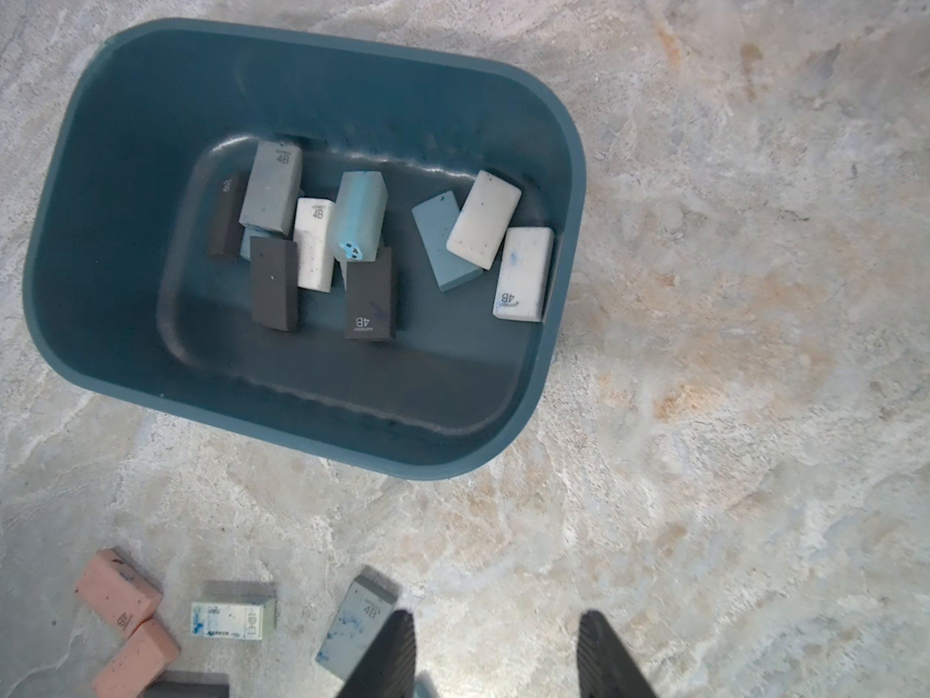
If you're looking at the small white eraser at <491, 203> in the image and want to look at the black eraser at <276, 260> next, which way do you shift your gaze, right or left?
Answer:
left
In which direction, rightward or leftward from the camera, would a sideways sweep of the small white eraser at <491, 203> bring it into contact with the black eraser at <276, 260>?
Answer:
leftward
